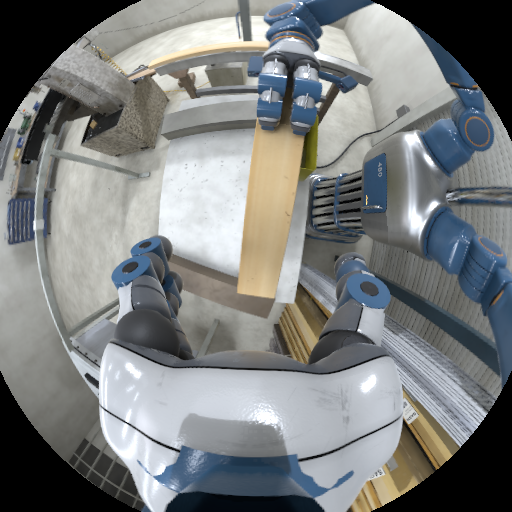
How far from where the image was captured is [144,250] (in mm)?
82

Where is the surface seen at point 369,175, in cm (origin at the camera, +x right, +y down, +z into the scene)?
(36.4, -25.8, 41.4)

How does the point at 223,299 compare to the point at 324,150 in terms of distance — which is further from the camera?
the point at 324,150

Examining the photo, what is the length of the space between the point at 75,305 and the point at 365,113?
15.453 ft

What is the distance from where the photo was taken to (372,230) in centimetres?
43.8

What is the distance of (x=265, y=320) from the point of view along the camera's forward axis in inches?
55.26

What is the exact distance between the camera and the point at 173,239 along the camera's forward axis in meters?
0.517

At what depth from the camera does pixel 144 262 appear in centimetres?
7.0

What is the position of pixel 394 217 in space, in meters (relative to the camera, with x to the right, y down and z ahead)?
(0.354, -0.098, 0.322)

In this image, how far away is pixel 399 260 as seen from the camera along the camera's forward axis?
885 mm

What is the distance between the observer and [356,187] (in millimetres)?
569

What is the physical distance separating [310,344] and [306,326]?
9.5 centimetres

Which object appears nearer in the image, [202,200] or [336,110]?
[202,200]

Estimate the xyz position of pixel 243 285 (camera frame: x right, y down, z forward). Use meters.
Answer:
(-0.016, 0.037, 0.212)

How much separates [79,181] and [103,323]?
1.901 metres

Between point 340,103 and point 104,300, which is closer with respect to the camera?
point 340,103

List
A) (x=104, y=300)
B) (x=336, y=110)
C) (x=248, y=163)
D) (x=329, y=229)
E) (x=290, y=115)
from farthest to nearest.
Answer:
1. (x=104, y=300)
2. (x=336, y=110)
3. (x=329, y=229)
4. (x=248, y=163)
5. (x=290, y=115)

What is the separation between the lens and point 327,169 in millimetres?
1143

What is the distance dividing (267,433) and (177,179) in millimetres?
601

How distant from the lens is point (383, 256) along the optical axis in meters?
1.077

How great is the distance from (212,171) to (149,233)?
3.798ft

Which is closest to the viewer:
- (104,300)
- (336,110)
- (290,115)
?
(290,115)

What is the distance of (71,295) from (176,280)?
3394mm
